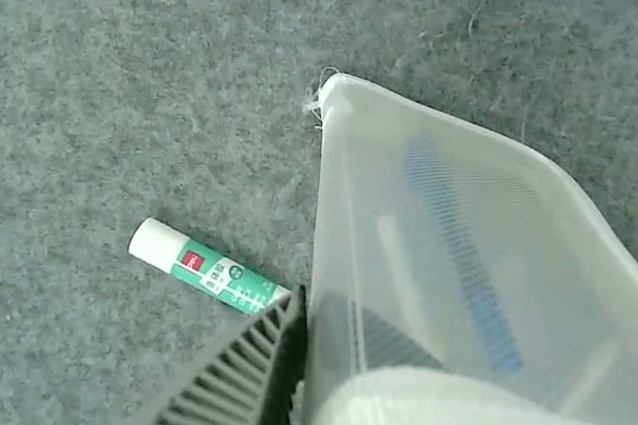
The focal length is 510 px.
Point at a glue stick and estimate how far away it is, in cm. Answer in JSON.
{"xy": [206, 273], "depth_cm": 23.7}
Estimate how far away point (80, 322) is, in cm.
25.0
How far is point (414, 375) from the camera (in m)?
0.100
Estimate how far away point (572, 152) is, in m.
0.271
